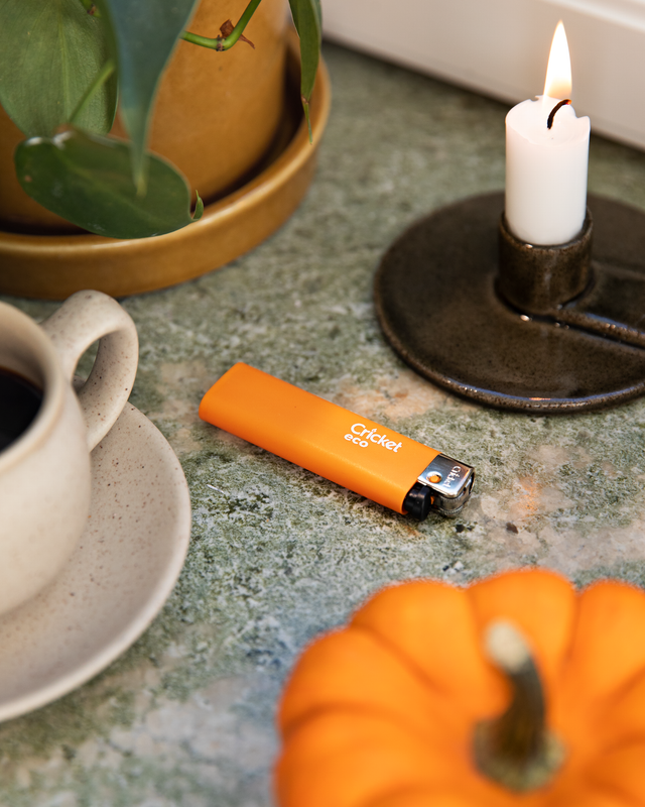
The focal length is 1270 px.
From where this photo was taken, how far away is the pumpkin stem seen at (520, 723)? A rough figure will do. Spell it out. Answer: twenty-seven centimetres
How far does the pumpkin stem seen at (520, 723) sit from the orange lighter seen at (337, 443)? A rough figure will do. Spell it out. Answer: twelve centimetres
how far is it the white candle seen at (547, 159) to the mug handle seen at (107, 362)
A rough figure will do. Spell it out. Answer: fourteen centimetres
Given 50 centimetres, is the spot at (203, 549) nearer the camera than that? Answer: yes
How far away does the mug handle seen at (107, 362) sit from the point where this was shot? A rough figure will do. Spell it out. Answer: thirty-five centimetres
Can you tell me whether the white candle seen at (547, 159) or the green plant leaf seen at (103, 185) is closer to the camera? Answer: the green plant leaf
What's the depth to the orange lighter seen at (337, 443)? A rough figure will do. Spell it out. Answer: thirty-seven centimetres
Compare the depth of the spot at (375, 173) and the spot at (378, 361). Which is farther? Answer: the spot at (375, 173)
